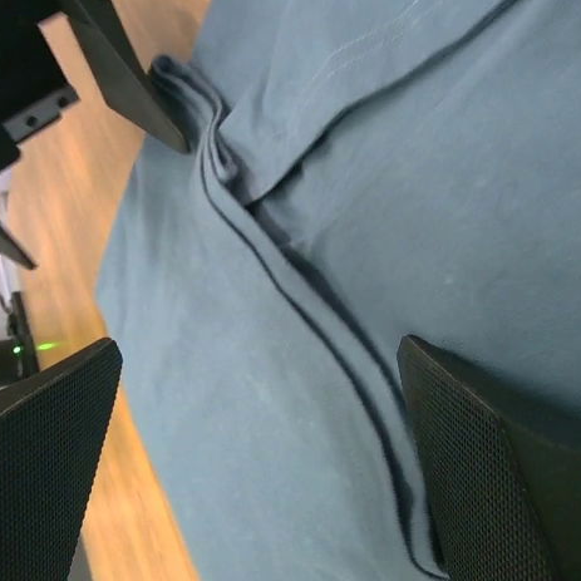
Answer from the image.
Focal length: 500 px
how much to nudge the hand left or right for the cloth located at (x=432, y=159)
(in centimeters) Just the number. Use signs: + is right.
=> 5.1
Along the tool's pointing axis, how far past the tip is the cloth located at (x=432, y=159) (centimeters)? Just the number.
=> 3.8
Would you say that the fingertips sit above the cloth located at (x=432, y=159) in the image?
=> no
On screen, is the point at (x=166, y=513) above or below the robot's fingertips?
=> below
